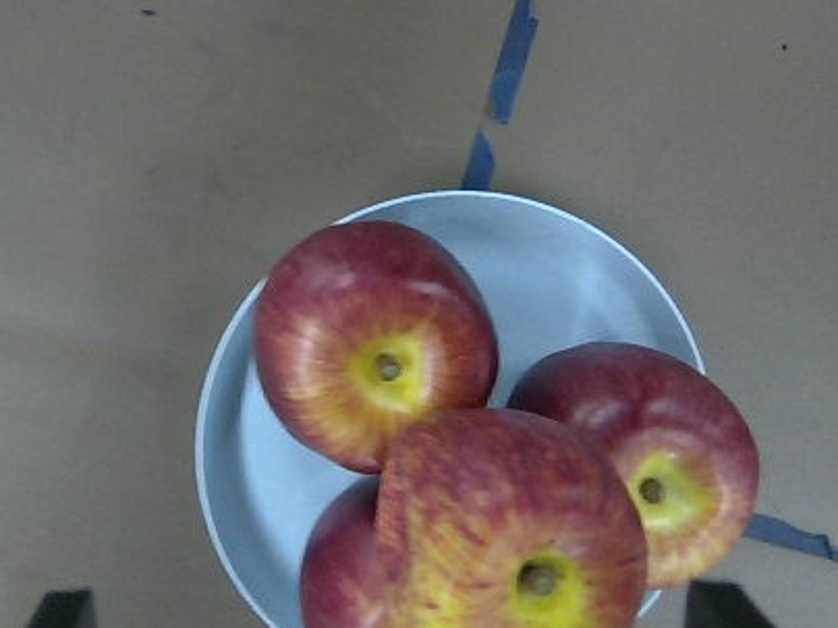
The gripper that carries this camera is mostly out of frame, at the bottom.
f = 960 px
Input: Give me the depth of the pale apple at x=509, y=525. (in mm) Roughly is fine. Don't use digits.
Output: two hundred twenty-three millimetres
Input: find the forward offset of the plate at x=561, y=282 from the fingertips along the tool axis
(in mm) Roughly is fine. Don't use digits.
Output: one hundred eighty-eight millimetres
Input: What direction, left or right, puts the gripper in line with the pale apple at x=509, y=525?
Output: right
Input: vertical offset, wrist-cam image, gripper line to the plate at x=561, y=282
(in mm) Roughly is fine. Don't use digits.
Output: thirty-three millimetres up
